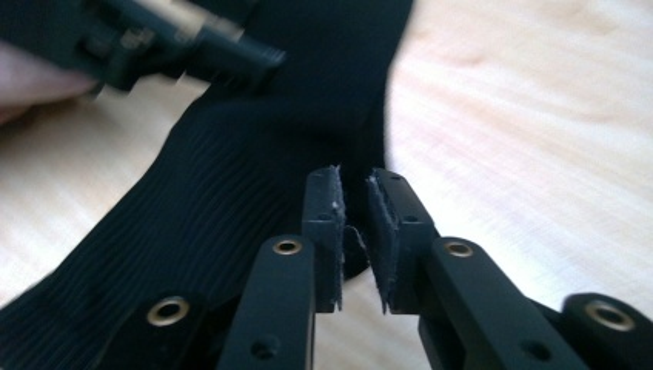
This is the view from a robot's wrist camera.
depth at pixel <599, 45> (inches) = 7
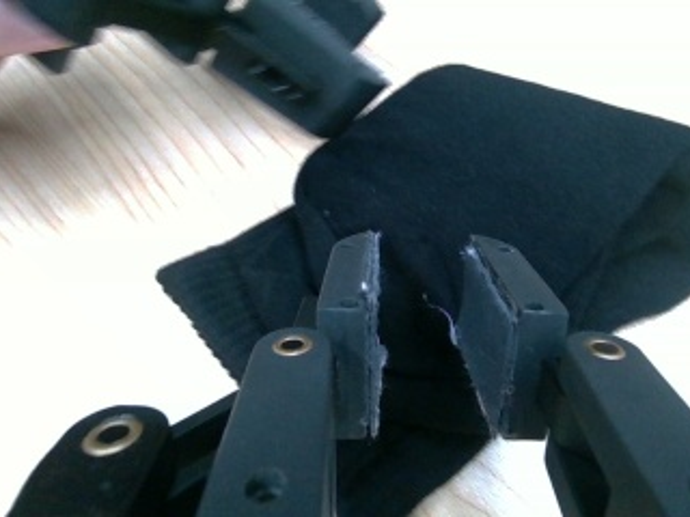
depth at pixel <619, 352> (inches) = 3
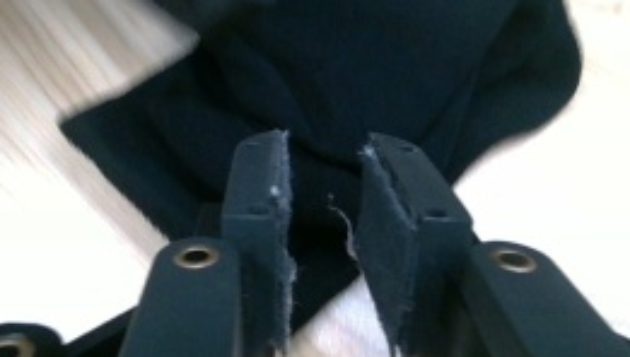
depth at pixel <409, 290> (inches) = 3
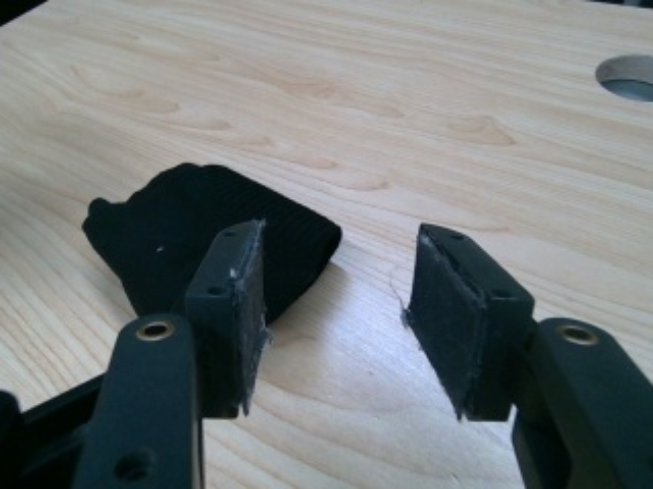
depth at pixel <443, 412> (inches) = 7
